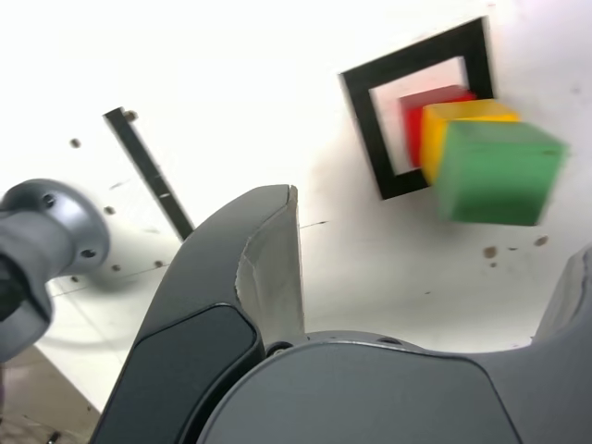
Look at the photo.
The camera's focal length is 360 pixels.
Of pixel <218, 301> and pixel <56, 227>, pixel <218, 301> is higher.
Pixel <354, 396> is 24.4 cm above the table.
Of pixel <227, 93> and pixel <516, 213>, pixel <516, 213> is higher.
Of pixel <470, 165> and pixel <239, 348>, pixel <239, 348> is higher.
